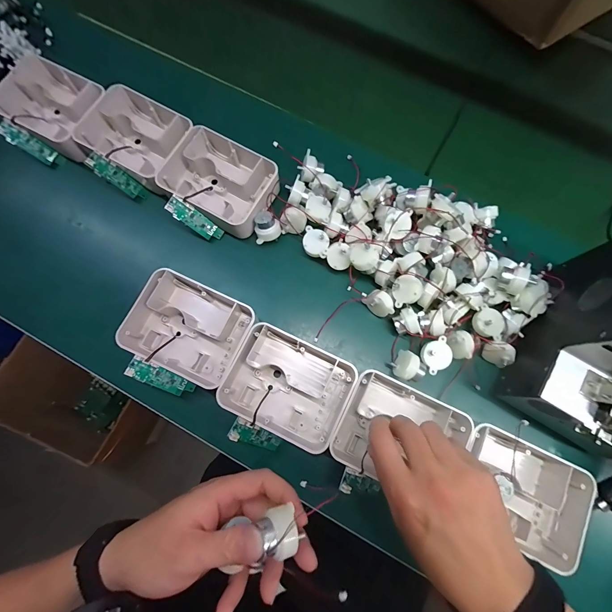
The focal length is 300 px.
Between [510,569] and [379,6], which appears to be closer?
[510,569]

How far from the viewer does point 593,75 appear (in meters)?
0.525

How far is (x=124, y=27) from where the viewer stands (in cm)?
79.5

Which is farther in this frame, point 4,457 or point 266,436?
point 4,457

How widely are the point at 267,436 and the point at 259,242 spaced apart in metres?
0.231

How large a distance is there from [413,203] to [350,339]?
7.05 inches

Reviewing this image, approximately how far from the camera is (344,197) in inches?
15.03

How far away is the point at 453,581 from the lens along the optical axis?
0.196m

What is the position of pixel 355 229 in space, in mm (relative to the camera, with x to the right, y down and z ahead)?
(60, -93, 368)

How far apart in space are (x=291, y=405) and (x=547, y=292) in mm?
319

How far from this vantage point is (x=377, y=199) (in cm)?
35.9

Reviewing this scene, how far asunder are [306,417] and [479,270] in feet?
0.840

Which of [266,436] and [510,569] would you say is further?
[266,436]

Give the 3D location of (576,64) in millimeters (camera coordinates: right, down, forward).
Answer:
(475, -424, 523)

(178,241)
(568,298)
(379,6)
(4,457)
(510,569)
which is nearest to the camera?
(510,569)

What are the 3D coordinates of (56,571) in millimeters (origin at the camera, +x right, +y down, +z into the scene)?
(-205, 218, 248)

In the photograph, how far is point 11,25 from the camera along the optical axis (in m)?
0.439

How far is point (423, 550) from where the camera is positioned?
0.680 ft

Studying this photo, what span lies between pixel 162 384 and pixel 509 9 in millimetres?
761

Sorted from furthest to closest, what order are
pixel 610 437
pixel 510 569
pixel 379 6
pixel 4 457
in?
pixel 4 457 > pixel 379 6 > pixel 610 437 > pixel 510 569

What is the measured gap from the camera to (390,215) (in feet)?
1.136

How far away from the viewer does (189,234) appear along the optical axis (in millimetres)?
397

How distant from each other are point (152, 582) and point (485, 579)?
8.90 inches
